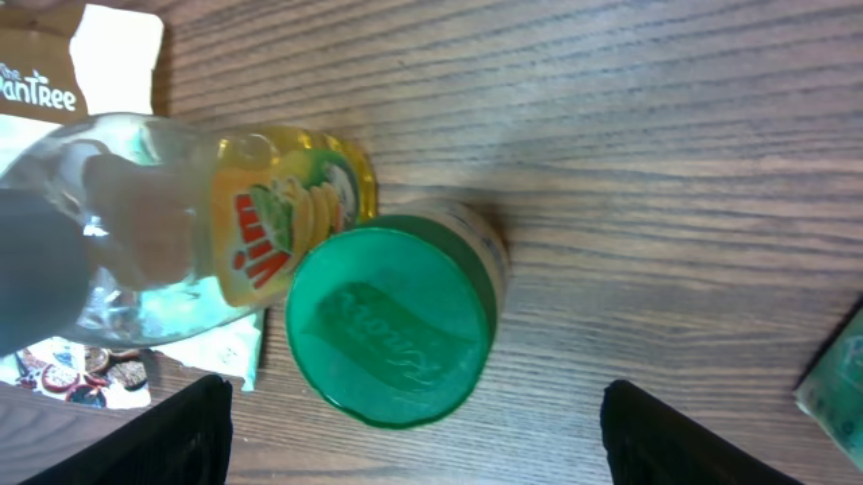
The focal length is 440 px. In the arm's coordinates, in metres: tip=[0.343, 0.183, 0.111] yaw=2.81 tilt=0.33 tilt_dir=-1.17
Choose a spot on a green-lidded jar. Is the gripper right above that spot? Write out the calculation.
Green-lidded jar: pixel (399, 287)
Where the gripper would land: (454, 337)
Offset right in the image ≈ -0.016 m
Offset up in the image ≈ 0.013 m
Image right, in the arm's axes = (cos(yaw), sin(yaw)) = (cos(2.81), sin(2.81)) = (-0.946, 0.326)
Image up, in the arm's axes = (-sin(yaw), cos(yaw)) = (-0.326, -0.946)
Move = offset right · image right + offset up · image up = -0.016 · (-0.946, 0.326) + 0.013 · (-0.326, -0.946) = (0.011, -0.018) m
Target = tip + move = (0.343, 0.183) + (0.011, -0.018) = (0.354, 0.165) m
Distance to move = √(0.011² + (-0.018)²) = 0.021 m
Lined up (within 0.02 m)? 0.021 ≥ 0.02, so no
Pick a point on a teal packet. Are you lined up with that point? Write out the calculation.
Teal packet: pixel (828, 392)
Where the gripper would land: (454, 337)
Offset right in the image ≈ 0.136 m
Offset up in the image ≈ -0.035 m
Image right, in the arm's axes = (cos(yaw), sin(yaw)) = (cos(2.81), sin(2.81)) = (-0.946, 0.326)
Image up, in the arm's axes = (-sin(yaw), cos(yaw)) = (-0.326, -0.946)
Move = offset right · image right + offset up · image up = 0.136 · (-0.946, 0.326) + (-0.035) · (-0.326, -0.946) = (-0.117, 0.077) m
Target = tip + move = (0.343, 0.183) + (-0.117, 0.077) = (0.226, 0.260) m
Distance to move = √((-0.117)² + 0.077²) = 0.140 m
Lined up (within 0.02 m)? 0.140 ≥ 0.02, so no
